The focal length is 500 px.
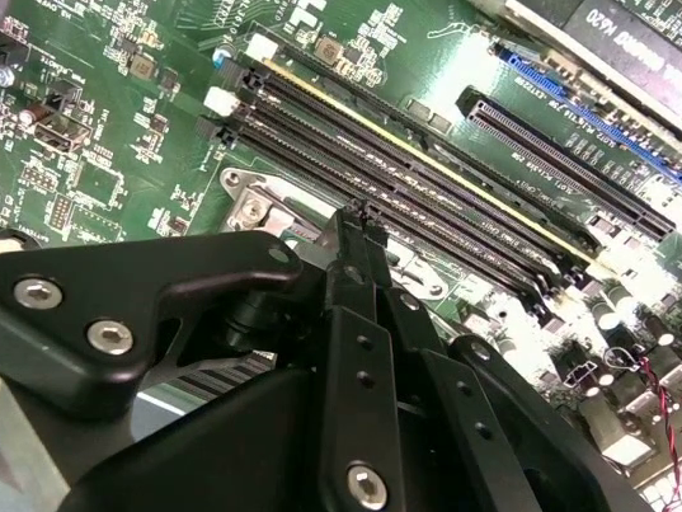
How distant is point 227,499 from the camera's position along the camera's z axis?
60mm

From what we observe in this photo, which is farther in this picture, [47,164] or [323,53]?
[47,164]

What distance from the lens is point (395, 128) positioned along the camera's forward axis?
0.521 feet

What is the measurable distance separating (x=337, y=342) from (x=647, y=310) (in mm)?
182

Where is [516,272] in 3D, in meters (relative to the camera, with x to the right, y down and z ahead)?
(0.070, 0.007, 0.206)

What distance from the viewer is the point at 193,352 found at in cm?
10.1

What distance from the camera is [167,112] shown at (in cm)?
17.8

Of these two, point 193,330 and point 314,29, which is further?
point 314,29

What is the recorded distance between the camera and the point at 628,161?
0.18m

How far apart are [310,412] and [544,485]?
0.05m

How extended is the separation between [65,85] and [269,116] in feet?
0.24

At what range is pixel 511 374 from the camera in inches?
4.54

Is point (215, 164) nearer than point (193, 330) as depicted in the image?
No

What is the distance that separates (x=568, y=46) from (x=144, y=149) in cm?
14.5

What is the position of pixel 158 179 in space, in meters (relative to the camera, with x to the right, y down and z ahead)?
(-0.071, -0.029, 0.191)

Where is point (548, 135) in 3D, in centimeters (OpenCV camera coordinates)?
(7.3, -4.2, 18.1)

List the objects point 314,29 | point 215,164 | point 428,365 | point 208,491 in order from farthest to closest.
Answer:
point 215,164
point 314,29
point 428,365
point 208,491

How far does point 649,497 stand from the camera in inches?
8.36

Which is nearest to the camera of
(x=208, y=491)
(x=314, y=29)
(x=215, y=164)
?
(x=208, y=491)

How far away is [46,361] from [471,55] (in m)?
0.15

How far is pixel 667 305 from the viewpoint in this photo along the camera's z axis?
214 millimetres

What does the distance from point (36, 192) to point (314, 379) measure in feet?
0.55

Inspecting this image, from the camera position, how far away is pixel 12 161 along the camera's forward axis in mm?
188
